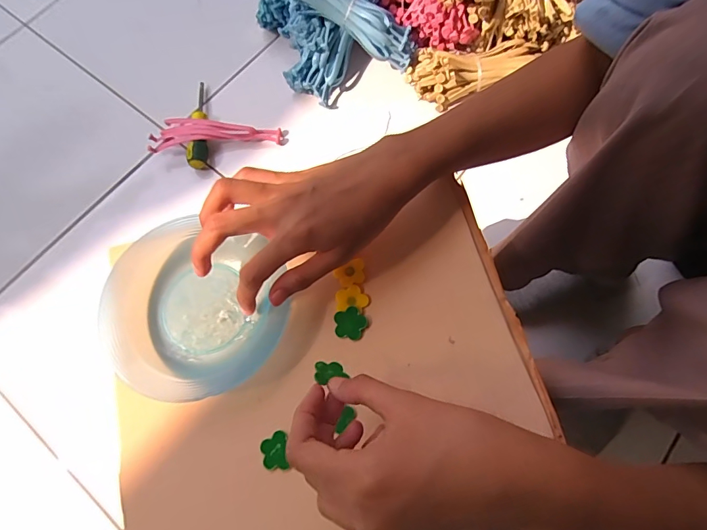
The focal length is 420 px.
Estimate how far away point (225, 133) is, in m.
0.630
